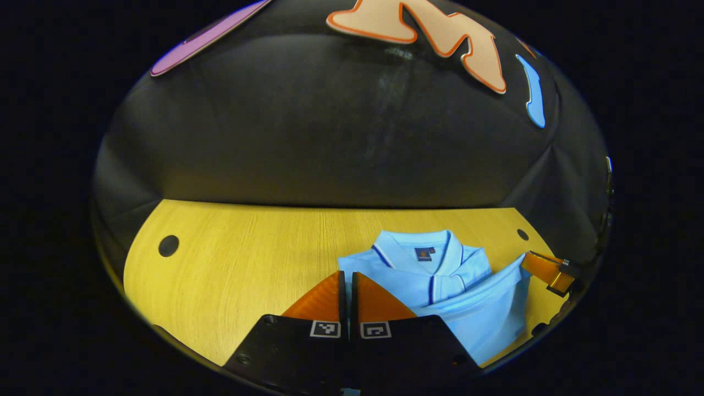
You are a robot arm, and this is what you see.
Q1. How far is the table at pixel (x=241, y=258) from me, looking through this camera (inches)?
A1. 7.6 in

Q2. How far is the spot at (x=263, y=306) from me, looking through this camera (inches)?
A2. 5.7 in

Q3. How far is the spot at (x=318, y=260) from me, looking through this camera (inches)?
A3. 8.6 in

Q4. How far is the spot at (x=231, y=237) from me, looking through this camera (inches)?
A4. 8.6 in

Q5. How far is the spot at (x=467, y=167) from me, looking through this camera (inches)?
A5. 11.1 in

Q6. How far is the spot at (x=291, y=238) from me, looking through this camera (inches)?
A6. 9.6 in

